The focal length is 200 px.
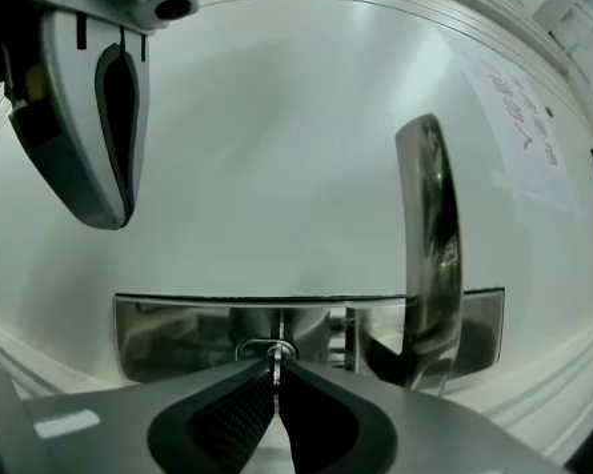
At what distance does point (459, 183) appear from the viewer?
15.3cm

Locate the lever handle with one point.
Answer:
[429,245]

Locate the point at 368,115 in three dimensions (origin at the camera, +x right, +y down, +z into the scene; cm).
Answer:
(6.4, -10.9, 16.3)

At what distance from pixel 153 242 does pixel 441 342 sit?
0.19m

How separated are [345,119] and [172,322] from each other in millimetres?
212

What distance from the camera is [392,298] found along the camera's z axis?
0.437 feet

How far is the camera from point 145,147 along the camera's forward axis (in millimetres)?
155

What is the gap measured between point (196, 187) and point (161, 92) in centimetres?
13.6

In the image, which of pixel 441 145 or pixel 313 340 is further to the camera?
pixel 313 340

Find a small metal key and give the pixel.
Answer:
[277, 362]

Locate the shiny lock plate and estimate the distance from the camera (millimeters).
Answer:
[184,330], 118 millimeters

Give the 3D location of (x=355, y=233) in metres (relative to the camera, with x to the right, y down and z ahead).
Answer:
(0.042, -0.003, 0.143)

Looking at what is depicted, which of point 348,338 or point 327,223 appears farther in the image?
point 327,223

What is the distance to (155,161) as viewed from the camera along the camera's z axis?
152 millimetres

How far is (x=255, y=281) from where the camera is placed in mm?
135

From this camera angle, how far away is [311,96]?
166 mm

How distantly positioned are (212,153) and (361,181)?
0.397 feet

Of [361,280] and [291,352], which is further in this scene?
[361,280]

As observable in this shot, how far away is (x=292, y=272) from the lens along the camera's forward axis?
5.38 inches

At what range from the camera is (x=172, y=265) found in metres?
0.14
